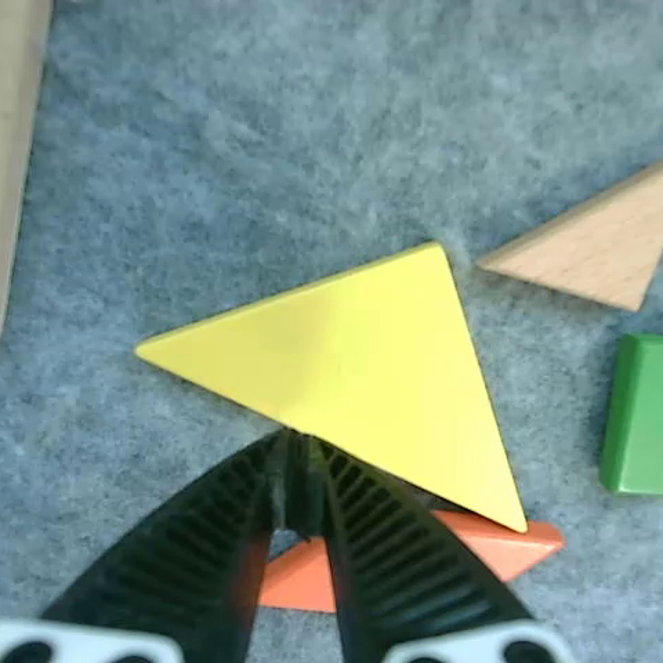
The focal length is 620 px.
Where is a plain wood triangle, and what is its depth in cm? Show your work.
Location: (600, 243)
Edges: (587, 201), (642, 303)
Apparent size = sqrt((642 - 587)**2 + (303 - 201)**2) = 116 px
Actual size ~ 2.4 cm
Distance = focal length * actual size / apparent size = 620 * 2.4 / 116 = 12.8 cm
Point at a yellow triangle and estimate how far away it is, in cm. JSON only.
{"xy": [347, 366], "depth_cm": 13.1}
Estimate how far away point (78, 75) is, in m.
0.13
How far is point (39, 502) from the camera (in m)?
0.15
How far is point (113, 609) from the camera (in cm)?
8.0
